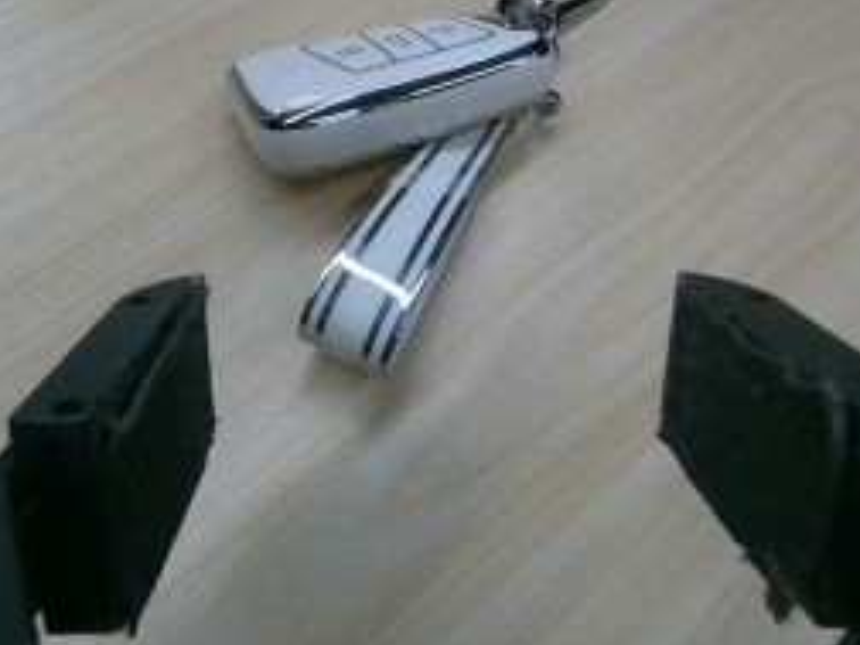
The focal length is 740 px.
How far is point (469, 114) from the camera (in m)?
0.156
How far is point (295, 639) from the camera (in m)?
0.119
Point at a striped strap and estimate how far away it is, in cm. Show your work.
Pixel: (411, 247)
Edges: (365, 208), (450, 251)
Apparent size = √((450 - 365)² + (251 - 208)²) = 95 px
Actual size ≈ 1.8 cm
Depth = focal length · actual size / apparent size = 740 · 1.8 / 95 = 14.0 cm
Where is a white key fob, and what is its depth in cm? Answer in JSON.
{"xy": [394, 80], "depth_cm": 14.9}
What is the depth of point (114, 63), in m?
0.181
